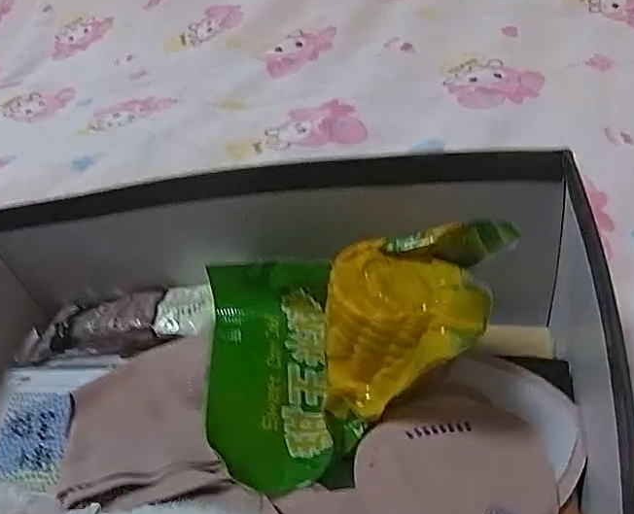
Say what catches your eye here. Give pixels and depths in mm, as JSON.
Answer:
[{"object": "box", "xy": [615, 471], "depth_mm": 149}, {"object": "pink cartoon-print bedspread", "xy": [405, 15], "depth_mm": 549}]

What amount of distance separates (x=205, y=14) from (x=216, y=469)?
1.979 ft

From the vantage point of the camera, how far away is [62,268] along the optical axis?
0.304 m

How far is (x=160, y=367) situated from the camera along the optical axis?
0.814 feet

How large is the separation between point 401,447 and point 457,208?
10.5cm

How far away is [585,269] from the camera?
0.200 metres

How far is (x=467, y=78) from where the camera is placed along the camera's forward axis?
46.3 cm

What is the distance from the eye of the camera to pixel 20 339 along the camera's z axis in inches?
12.24

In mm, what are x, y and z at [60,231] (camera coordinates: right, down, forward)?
(-127, -17, 285)

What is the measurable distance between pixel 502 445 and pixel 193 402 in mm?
123

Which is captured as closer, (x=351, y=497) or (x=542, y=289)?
(x=351, y=497)

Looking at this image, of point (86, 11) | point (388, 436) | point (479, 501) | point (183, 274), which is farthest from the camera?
point (86, 11)

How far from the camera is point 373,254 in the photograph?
21.7 centimetres

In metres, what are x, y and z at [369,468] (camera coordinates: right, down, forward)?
(0.018, 0.066, 0.182)

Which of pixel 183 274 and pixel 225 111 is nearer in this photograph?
pixel 183 274

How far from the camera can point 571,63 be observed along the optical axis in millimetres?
452

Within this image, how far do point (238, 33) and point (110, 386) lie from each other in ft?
1.542

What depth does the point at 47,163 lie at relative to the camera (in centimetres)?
45.7
